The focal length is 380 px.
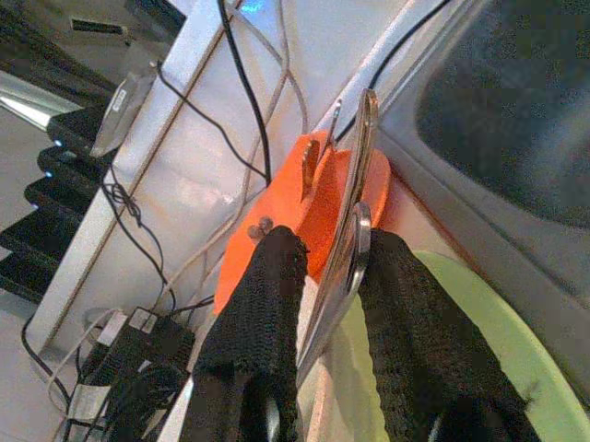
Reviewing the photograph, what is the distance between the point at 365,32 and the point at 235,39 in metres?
0.155

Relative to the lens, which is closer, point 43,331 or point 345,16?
point 345,16

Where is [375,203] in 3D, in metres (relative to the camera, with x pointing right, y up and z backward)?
(0.056, 0.013, -0.271)

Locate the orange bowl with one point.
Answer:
(318, 197)

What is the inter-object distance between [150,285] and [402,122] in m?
0.464

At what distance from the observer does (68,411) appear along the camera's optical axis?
0.499m

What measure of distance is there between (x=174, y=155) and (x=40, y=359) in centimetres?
40.9

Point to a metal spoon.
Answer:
(352, 209)

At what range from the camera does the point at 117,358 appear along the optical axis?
52.8 centimetres

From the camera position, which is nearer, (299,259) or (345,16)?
(299,259)

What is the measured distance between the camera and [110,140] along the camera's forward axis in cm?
44.1

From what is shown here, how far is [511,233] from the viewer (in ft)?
0.541

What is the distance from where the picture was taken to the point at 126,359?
1.730 feet

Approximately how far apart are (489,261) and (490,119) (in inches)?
10.36

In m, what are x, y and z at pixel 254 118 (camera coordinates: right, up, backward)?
(-0.056, 0.133, -0.480)

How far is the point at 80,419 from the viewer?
494 millimetres

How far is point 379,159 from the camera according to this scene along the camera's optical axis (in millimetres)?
321

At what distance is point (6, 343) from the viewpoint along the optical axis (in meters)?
0.617
